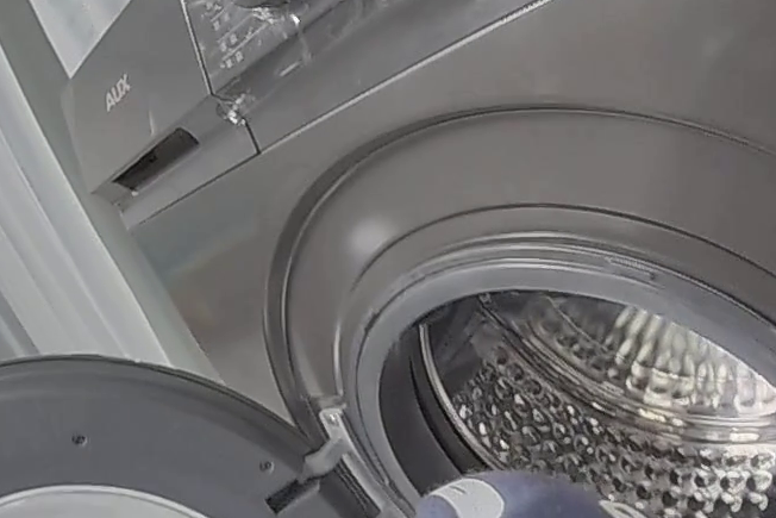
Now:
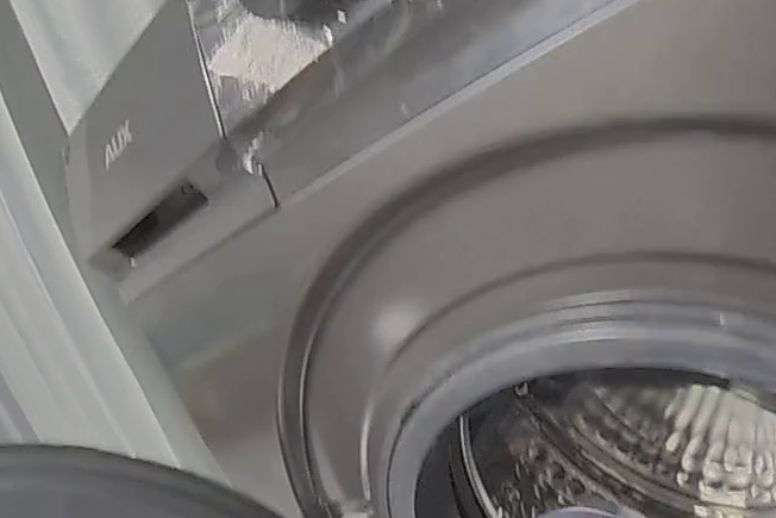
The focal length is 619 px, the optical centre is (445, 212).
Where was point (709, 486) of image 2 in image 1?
[656, 392]
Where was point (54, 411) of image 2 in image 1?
[51, 320]
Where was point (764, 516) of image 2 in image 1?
[703, 420]
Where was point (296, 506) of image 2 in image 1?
[282, 401]
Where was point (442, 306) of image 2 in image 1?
[398, 235]
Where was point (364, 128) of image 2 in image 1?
[328, 94]
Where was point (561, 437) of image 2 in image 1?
[520, 342]
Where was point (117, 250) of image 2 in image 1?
[118, 183]
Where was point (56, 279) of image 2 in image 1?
[54, 203]
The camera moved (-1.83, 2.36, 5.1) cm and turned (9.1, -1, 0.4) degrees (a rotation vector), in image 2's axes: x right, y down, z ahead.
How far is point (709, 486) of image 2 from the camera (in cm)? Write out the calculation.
Same point in image 1: (656, 392)
Lens distortion: too large to triangulate
Depth by eye ≈ 52.9 cm
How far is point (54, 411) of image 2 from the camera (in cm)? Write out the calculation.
Same point in image 1: (51, 320)
Lens distortion: too large to triangulate
Depth by eye ≈ 159.7 cm
